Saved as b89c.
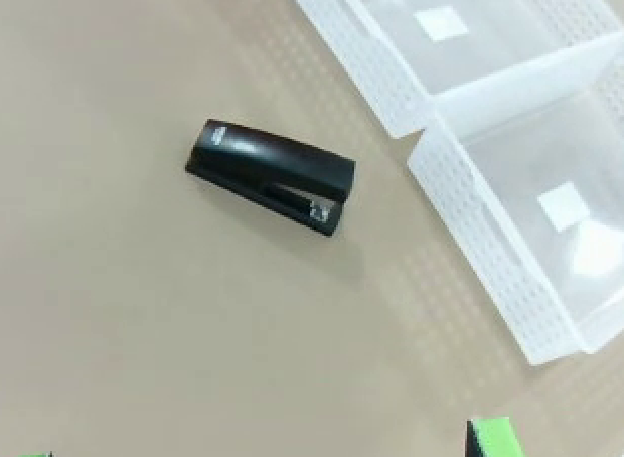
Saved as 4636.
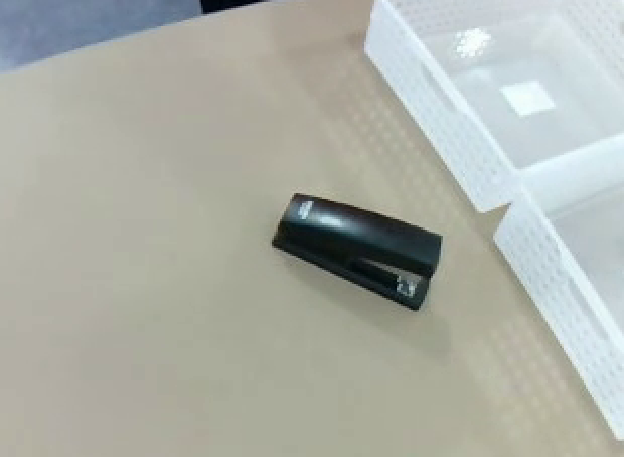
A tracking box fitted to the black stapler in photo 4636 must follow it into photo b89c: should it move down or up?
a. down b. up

b

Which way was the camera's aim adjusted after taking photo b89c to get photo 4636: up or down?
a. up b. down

a

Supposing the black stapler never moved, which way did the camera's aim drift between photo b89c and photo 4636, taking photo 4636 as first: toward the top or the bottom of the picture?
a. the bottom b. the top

a

